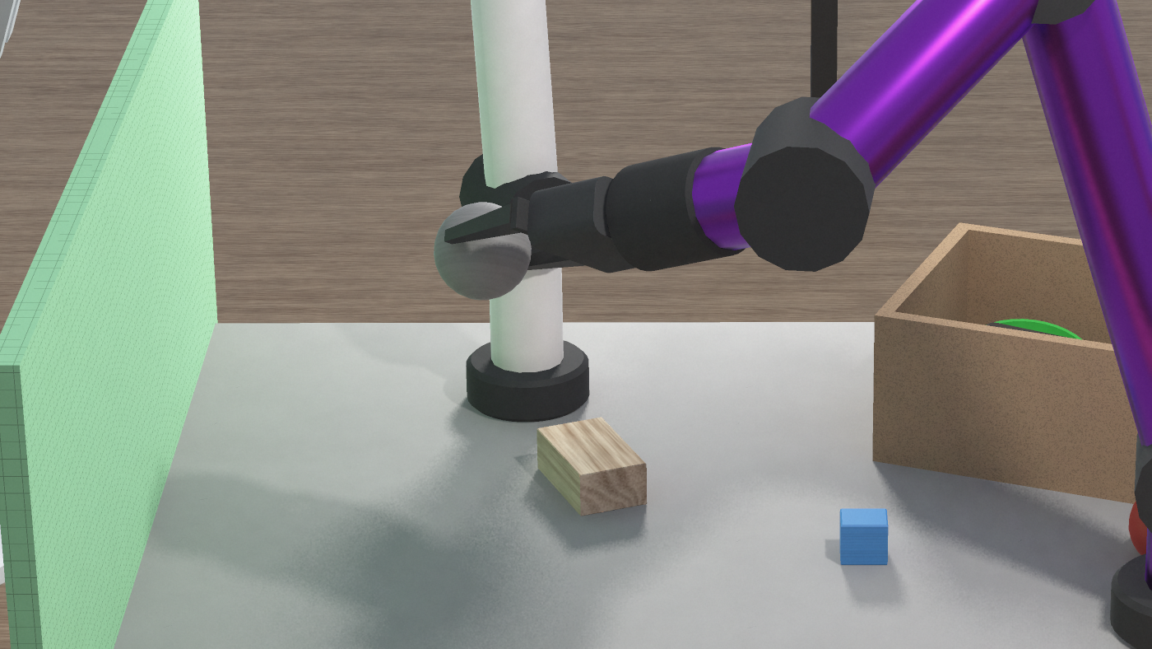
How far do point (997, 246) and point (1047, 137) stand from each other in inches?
122.38

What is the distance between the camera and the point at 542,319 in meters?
2.970

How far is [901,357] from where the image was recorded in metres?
2.863

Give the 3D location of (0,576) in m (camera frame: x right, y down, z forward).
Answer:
(-0.562, 0.245, 3.742)

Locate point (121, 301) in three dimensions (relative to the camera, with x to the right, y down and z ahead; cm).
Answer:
(-31.8, -1.6, 268.6)

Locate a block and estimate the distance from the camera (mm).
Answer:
(863,537), 2736 mm

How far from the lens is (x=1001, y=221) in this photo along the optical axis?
18.864ft

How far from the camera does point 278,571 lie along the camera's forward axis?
2.753 meters

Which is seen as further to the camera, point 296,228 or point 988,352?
point 296,228

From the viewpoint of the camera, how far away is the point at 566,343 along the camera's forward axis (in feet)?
9.952

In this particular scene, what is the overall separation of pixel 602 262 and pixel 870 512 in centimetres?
32.7

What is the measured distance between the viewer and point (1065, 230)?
224.99 inches

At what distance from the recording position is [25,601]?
7.763 feet

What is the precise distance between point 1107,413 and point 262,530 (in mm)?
625

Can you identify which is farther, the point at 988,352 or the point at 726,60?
the point at 726,60

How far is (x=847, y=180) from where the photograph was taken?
236.9 cm

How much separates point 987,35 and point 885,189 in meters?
3.463

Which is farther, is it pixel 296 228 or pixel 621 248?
pixel 296 228
